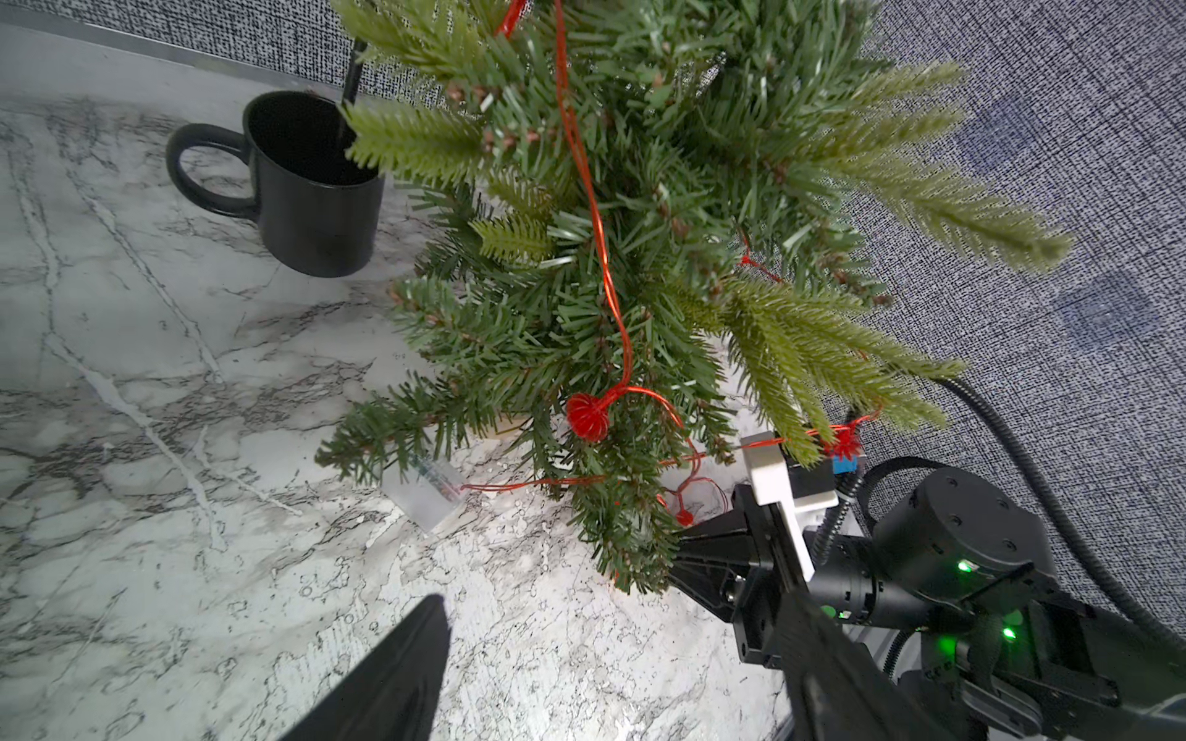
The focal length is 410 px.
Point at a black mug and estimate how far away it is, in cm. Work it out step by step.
Location: (311, 207)
Endpoints: (254, 221), (334, 103)
Size in the image = √((334 - 254)² + (221 - 103)²) = 143 px
Actual size ≈ 10.0 cm
Distance = focal length · actual size / size in the image = 410 · 10.0 / 143 = 28.7 cm
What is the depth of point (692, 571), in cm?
28.8
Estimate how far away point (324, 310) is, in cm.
33.0
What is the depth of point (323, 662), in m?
0.252
